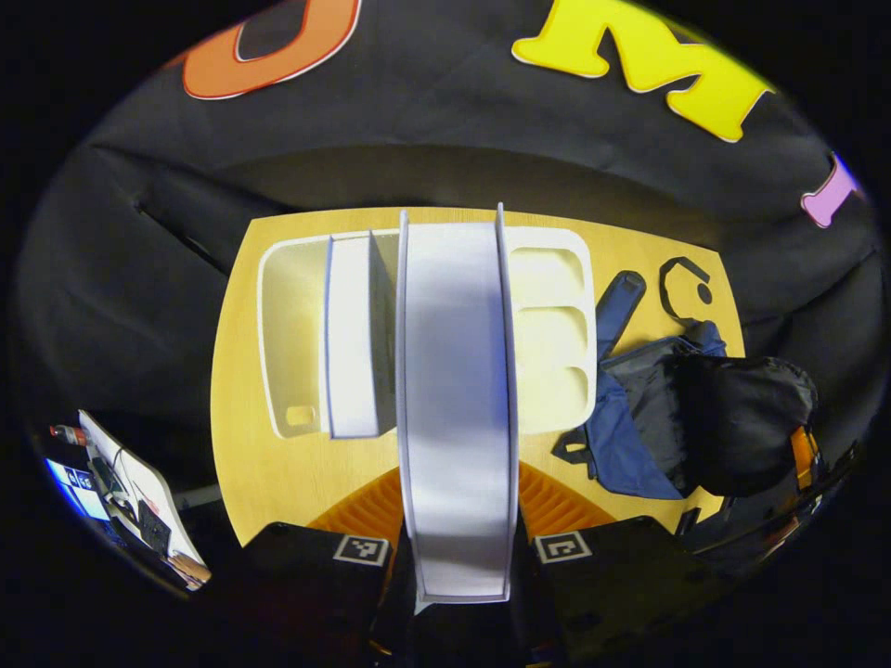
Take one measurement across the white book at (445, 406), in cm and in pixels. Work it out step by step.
True size ≈ 3.9 cm
Edge pixels: (396, 408), (514, 405)
Size in pixels = sqrt((514 - 396)^2 + (408 - 405)^2) = 118 px
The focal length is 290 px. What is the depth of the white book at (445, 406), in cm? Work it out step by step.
Distance from the camera = focal length * true size / size in pixels = 290 * 3.9 / 118 = 9.6 cm
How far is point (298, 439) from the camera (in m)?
0.336
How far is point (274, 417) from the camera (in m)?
0.227
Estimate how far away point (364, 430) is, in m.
0.154
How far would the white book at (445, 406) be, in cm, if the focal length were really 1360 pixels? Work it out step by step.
Distance from the camera = focal length * true size / size in pixels = 1360 * 3.9 / 118 = 44.9 cm
